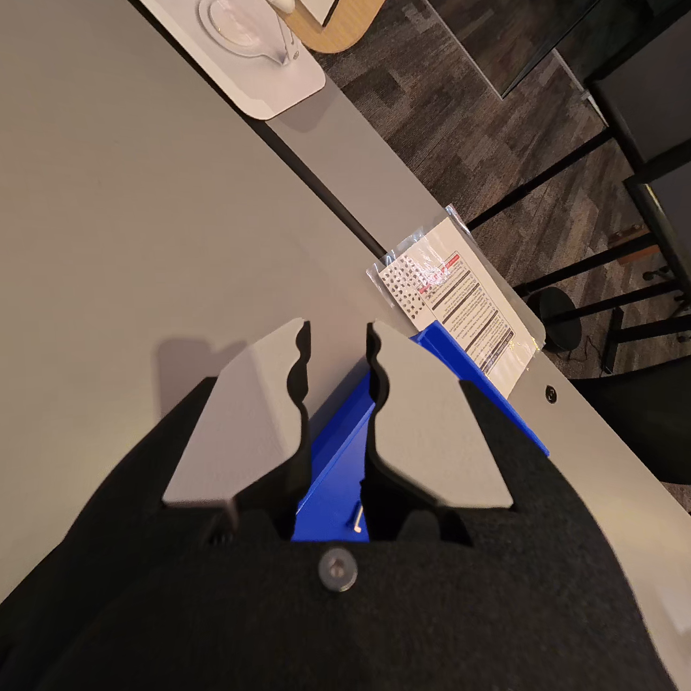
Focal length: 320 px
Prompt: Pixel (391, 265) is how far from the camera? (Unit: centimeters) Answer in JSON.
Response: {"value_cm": 45.6}

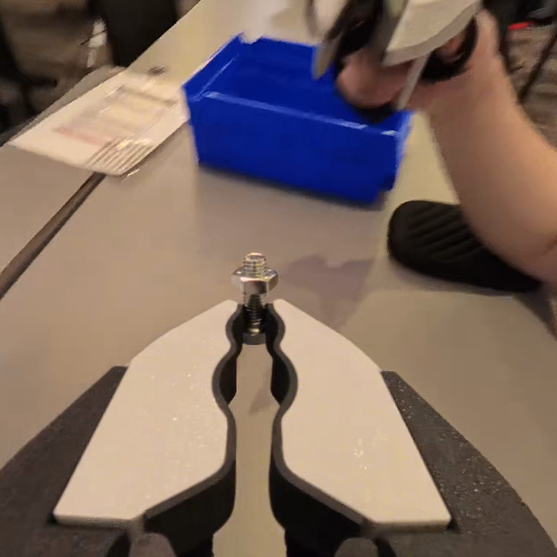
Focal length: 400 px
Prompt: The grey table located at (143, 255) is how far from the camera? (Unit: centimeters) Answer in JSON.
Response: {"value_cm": 46.8}

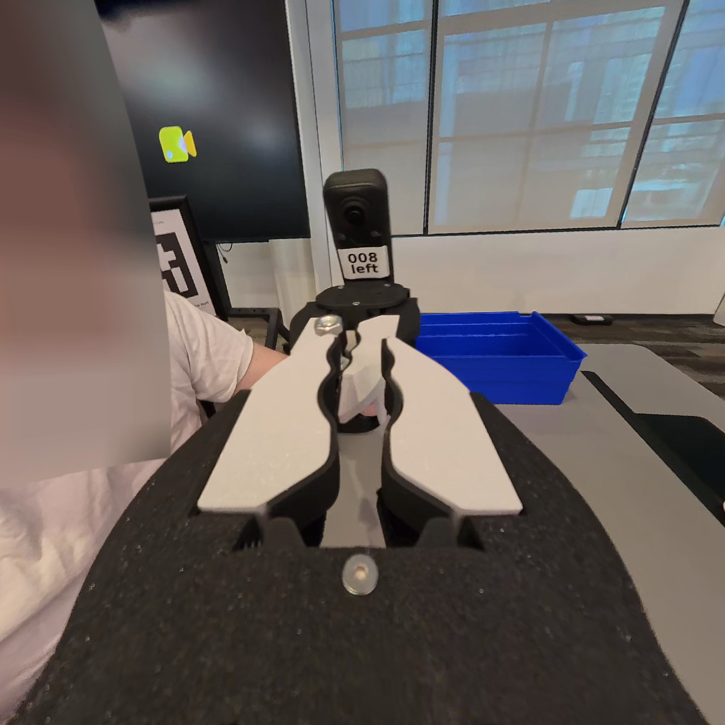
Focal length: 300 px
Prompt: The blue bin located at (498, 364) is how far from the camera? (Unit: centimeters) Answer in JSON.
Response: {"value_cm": 49.2}

